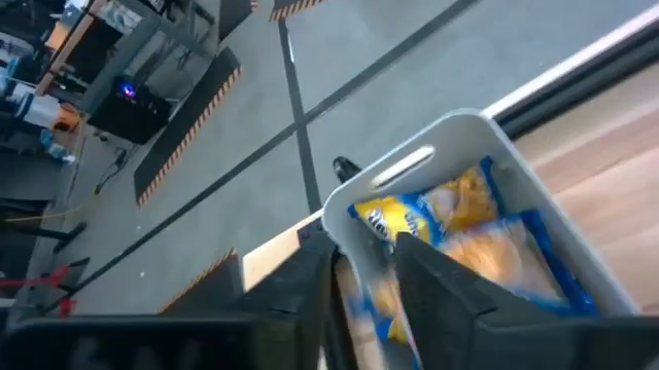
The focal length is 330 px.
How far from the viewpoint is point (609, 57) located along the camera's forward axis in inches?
9.20

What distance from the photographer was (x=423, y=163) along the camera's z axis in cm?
24.0

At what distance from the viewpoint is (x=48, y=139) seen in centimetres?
405.7

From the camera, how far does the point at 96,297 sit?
102.88 inches

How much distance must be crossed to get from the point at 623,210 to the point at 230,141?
2.116 meters

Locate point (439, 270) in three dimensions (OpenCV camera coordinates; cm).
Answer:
(2.4, 1.9, 7.6)

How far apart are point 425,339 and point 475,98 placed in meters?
1.298

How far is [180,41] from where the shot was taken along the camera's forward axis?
8.249 feet

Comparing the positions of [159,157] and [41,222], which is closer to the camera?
[159,157]

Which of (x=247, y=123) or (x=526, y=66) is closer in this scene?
(x=526, y=66)

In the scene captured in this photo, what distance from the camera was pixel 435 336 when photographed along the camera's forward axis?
0.072 metres

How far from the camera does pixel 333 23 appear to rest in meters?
1.883

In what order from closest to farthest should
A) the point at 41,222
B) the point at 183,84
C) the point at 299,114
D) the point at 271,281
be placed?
the point at 271,281
the point at 299,114
the point at 183,84
the point at 41,222

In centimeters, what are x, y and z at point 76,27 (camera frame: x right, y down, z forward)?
(-173.9, -109.8, 224.4)

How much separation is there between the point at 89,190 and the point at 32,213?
747 mm

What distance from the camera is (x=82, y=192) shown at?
3.605m

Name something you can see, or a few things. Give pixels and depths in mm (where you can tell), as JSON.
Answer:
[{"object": "blue-and-yellow noodle packet", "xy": [484, 222]}, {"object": "white bin", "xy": [413, 162], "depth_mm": 244}]

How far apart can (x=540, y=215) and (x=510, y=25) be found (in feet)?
4.336
